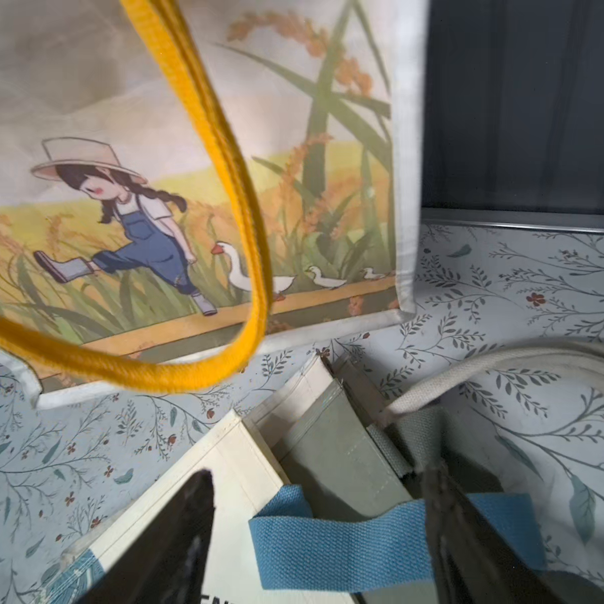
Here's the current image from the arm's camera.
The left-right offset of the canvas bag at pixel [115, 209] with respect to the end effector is 117 mm left.
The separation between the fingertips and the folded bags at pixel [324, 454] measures 192 mm.
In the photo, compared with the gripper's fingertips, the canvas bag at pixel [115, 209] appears higher.
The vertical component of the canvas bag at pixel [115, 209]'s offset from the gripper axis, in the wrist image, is 44 mm up.
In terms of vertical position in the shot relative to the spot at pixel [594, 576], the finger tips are further up.
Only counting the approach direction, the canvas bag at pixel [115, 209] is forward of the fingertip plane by 126 mm.
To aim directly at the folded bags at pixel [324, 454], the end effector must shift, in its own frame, down.
